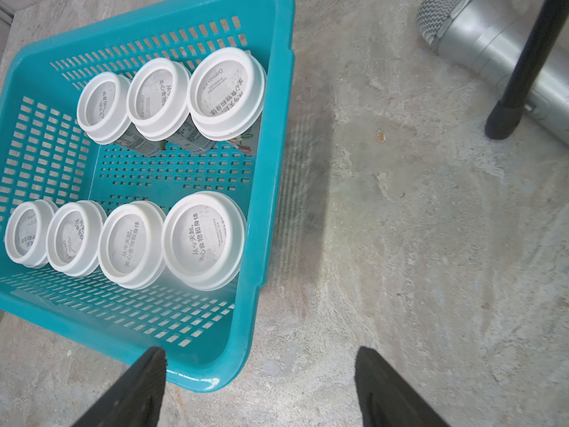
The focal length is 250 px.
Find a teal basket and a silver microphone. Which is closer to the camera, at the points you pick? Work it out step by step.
Teal basket: pixel (42, 160), depth ≈ 33.2 cm
Silver microphone: pixel (474, 28), depth ≈ 18.6 cm
Depths: 18.6 < 33.2
Answer: silver microphone
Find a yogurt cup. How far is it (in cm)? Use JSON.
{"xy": [102, 118], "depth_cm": 27.6}
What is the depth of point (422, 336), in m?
0.198
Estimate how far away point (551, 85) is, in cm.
16.8
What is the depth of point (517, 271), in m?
0.184
